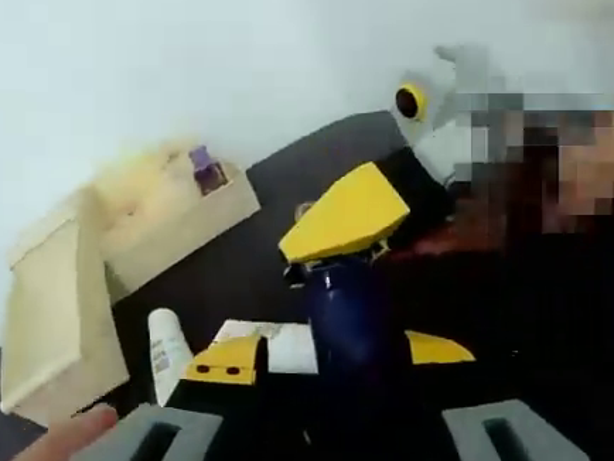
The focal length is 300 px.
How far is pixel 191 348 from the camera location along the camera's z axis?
0.215 m

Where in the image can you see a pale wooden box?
(171, 209)

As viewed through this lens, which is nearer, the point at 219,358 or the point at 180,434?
the point at 180,434

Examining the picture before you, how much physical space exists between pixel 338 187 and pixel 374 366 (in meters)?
0.065

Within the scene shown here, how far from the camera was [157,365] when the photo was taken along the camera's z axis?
0.600 ft

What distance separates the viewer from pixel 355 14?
1.627 ft

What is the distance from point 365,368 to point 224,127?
22.12 inches

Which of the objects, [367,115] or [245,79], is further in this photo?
[367,115]

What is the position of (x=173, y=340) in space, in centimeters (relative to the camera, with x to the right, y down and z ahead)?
(-10.2, 8.5, 20.1)

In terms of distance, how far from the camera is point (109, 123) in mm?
428

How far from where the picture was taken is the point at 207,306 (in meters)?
0.258

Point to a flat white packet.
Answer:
(270, 345)

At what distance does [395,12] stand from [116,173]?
0.565m

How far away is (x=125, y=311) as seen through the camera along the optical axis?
0.299 metres

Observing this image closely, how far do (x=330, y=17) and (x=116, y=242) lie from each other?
0.611m

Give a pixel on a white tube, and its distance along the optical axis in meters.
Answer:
[167,349], 0.192 meters

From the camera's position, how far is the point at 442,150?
0.105 m

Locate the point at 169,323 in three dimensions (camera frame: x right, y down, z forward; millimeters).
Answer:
(-112, 77, 217)

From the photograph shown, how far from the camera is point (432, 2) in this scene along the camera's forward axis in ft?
1.215

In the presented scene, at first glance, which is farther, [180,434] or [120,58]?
[120,58]

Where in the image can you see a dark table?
(277,267)

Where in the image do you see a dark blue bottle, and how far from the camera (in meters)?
[351, 314], 0.106 meters
